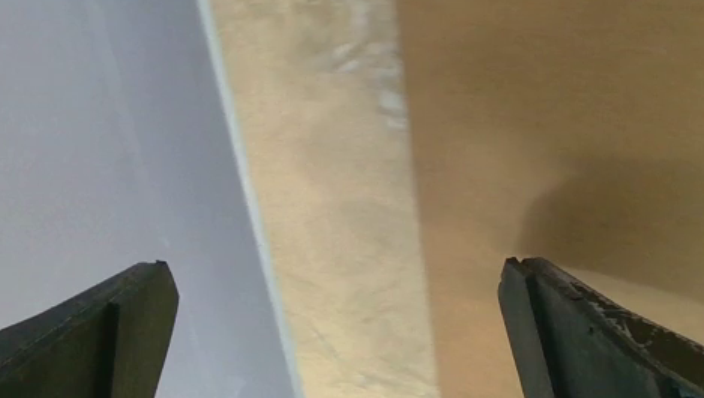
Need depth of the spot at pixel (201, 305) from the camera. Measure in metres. Its depth is about 0.263 m.
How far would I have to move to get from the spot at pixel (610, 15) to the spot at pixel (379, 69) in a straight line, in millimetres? Roughly 56 mm.
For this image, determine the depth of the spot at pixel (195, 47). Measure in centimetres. Looks like 21.2 cm.
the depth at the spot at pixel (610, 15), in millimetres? Its depth is about 124 mm.
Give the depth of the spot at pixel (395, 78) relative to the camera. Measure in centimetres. It's about 15.7 cm away.
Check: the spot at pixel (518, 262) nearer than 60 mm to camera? nope
